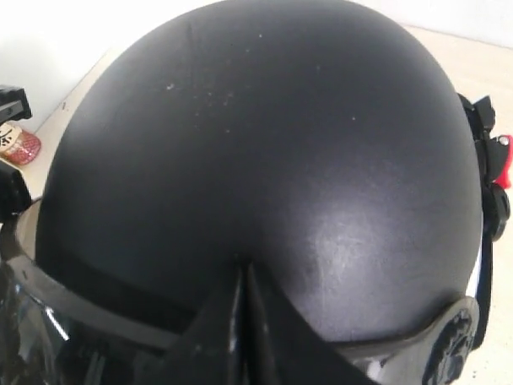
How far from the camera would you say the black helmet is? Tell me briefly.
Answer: Approximately 4.6 inches.
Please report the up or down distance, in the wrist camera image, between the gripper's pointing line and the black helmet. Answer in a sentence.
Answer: Shift 0.9 inches up to line up.
